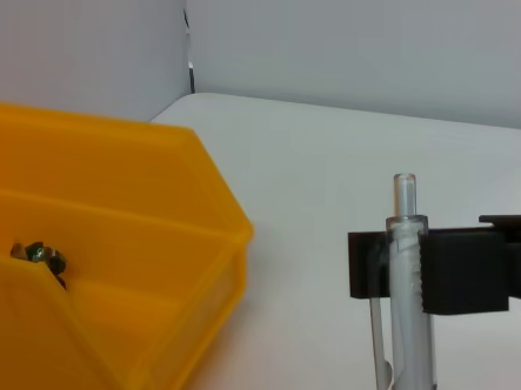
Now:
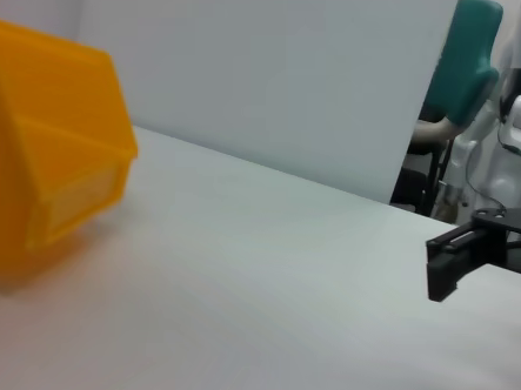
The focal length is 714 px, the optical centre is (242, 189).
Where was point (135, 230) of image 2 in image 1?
[275, 300]
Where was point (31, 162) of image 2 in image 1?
[107, 358]
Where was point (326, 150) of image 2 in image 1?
[505, 85]
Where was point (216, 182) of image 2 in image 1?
[371, 171]
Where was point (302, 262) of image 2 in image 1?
hidden
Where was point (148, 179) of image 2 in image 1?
[289, 194]
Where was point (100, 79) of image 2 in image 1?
[188, 160]
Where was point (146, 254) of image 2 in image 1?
[288, 344]
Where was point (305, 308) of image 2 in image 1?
out of view
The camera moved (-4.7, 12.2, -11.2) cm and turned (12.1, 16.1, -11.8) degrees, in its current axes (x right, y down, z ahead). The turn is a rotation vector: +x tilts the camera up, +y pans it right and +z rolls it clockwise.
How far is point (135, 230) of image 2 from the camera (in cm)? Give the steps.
Match in image 1: (275, 300)
Lens distortion: small
Corrected for the turn = (275, 300) rotated by (-12.1, -16.1, 11.8) degrees = (25, 452)
Parallax in y = 452 - 230 = 222 px
Pixels from centre = 452 - 189 = 263 px
Depth = (focal length * move down - pixels from centre * move ahead) / parallax = (714 * 12.2 - 263 * (-11.2)) / 222 = (8710.8 - (-2945.6)) / 222 = 11656.4 / 222 = 52.5 cm
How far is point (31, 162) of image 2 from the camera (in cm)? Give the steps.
Match in image 1: (107, 358)
Lens distortion: small
Corrected for the turn = (107, 358) rotated by (-12.1, -16.1, 11.8) degrees = (-196, 496)
Parallax in y = 496 - 162 = 334 px
Pixels from centre = 496 - 189 = 307 px
Depth = (focal length * move down - pixels from centre * move ahead) / parallax = (714 * 12.2 - 307 * (-11.2)) / 334 = (8710.8 - (-3438.4)) / 334 = 12149.2 / 334 = 36.4 cm
